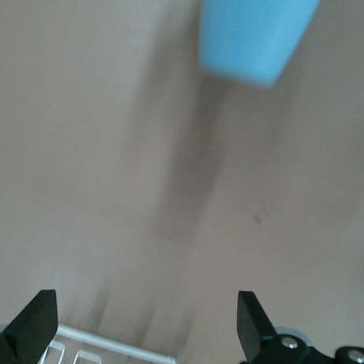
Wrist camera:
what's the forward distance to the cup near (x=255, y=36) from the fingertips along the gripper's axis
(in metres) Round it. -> 0.13
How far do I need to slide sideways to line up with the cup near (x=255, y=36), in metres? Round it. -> 0.09 right
